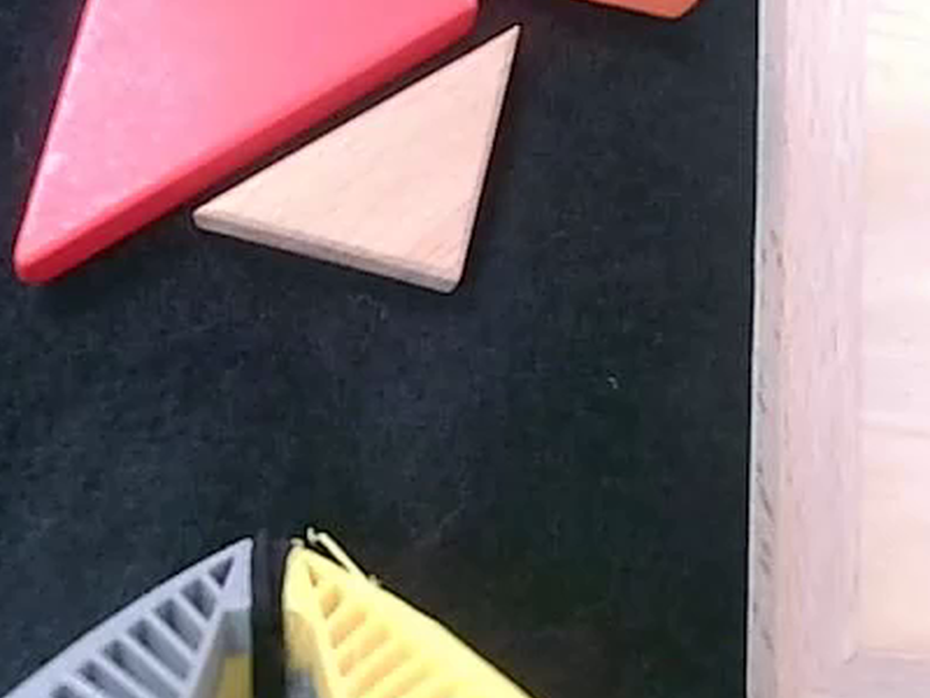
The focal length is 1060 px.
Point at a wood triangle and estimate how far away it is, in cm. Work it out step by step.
Pixel: (384, 182)
Edge pixels: (354, 120), (451, 289)
Span in pixels = √((451 − 354)² + (289 − 120)²) = 195 px
Real span ≈ 2.4 cm
Distance from the camera = focal length × real span ÷ span in pixels = 1060 × 2.4 ÷ 195 = 13.0 cm
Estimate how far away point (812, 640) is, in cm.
13.1
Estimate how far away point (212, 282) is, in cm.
13.5
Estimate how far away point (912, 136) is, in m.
0.142
